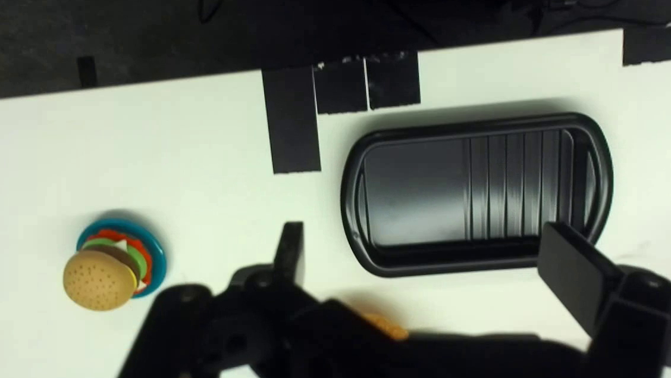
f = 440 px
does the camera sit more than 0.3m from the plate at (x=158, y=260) Yes
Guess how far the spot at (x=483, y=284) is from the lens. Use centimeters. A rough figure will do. 48cm
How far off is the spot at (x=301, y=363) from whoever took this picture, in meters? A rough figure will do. 0.10m
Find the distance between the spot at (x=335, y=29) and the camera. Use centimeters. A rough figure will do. 125cm
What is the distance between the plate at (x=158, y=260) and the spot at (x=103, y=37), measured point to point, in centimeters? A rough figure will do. 109cm
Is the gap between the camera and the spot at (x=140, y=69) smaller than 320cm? Yes
